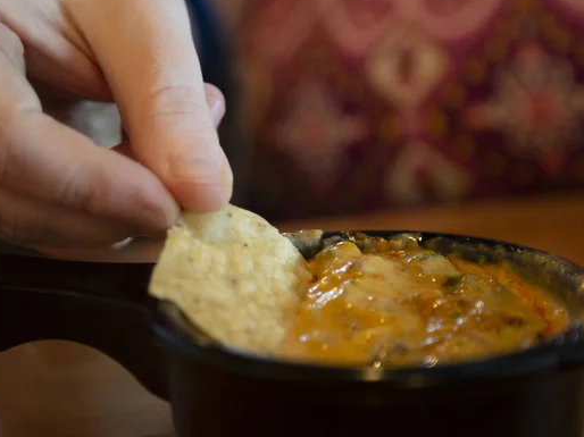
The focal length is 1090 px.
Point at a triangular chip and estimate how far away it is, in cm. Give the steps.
Pixel: (232, 277)
Edge pixels: (169, 230), (286, 318)
Size in the image = sqrt((286 - 169)^2 + (318 - 230)^2) = 146 px
Real size ≈ 3.9 cm
Distance = focal length * real size / size in the image = 1090 * 3.9 / 146 = 29.1 cm
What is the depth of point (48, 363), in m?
0.350
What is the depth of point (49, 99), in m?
0.430
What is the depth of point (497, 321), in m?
0.273
